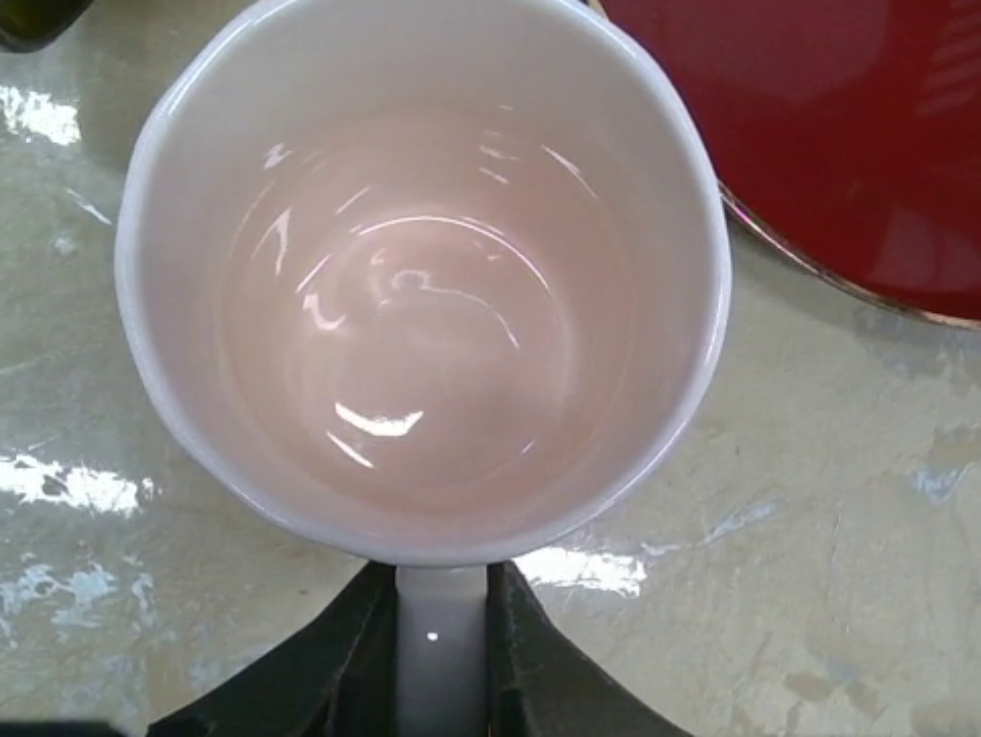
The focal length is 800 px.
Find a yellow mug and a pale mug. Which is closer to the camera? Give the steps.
Yellow mug: pixel (49, 7), depth ≈ 15.0 cm
Pale mug: pixel (365, 37), depth ≈ 11.7 cm
Compare the depths: 11.7 < 15.0
Closer to the camera: pale mug
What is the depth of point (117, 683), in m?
0.20
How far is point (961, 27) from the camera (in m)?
0.23
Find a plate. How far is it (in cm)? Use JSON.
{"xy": [912, 119], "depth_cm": 22.9}
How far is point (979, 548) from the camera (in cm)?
26.7
